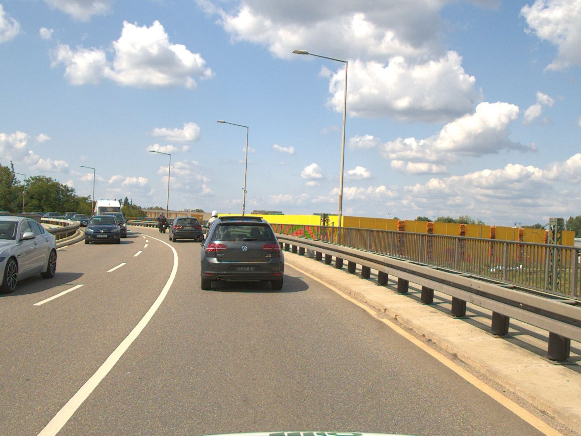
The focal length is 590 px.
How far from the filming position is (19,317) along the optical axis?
8625 millimetres

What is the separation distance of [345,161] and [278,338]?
2089cm

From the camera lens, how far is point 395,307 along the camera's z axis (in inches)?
374

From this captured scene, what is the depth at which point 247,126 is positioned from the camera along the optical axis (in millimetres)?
47949

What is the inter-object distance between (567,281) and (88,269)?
12.0m

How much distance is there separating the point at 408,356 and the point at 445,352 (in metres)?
0.53

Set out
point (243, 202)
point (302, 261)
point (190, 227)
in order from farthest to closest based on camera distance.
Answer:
1. point (243, 202)
2. point (190, 227)
3. point (302, 261)

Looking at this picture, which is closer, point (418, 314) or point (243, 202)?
point (418, 314)

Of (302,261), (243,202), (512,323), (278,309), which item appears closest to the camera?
(512,323)

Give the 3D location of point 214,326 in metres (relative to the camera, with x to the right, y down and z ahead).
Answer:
(-1.06, 1.43, 8.09)

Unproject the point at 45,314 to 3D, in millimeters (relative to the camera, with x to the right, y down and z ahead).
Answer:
(-3696, 1380, 8807)

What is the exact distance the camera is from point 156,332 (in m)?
7.62

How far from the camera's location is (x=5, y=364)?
5.88m

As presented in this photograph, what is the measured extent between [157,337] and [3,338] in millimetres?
1886

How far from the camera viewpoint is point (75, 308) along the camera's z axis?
9.43 meters

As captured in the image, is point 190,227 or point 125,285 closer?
point 125,285

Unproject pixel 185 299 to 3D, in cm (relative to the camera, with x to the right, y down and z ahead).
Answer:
(-189, 140, 1051)

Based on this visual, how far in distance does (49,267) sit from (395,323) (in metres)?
9.23

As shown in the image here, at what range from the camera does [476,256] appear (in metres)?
14.3

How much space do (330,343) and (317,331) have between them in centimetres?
79

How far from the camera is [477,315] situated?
28.7 feet

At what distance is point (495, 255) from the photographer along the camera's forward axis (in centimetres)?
1338

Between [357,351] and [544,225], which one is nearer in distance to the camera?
[357,351]
